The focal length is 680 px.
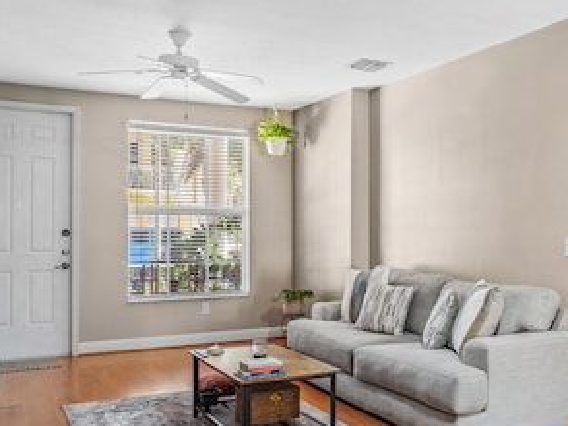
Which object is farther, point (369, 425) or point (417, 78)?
point (417, 78)

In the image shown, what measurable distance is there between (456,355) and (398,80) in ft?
9.35

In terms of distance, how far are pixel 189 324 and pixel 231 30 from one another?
3599 mm

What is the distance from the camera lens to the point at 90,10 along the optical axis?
439 centimetres

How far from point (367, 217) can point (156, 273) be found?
7.54 feet

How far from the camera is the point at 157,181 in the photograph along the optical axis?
23.8ft

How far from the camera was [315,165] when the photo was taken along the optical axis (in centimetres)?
722

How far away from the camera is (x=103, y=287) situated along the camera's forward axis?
695 centimetres

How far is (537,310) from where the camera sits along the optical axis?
4.04 metres

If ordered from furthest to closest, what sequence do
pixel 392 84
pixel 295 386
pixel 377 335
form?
pixel 392 84, pixel 377 335, pixel 295 386

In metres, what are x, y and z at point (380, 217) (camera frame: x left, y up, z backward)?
(-0.93, -0.05, -6.35)

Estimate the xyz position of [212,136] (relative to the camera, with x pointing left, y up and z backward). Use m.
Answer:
(0.72, 0.81, -7.46)

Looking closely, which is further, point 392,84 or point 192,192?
point 192,192

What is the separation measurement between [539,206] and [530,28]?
120 centimetres

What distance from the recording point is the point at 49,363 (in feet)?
21.3

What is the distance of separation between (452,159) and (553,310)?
5.39 feet

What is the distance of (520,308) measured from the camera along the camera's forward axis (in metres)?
4.05

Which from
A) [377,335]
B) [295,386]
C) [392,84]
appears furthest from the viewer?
[392,84]

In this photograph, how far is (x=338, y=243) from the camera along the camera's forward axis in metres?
6.66

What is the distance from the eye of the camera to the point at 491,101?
15.9 feet

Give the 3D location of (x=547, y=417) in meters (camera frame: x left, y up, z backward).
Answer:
(-1.56, -1.22, -3.78)

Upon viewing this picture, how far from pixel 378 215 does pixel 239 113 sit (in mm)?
2090
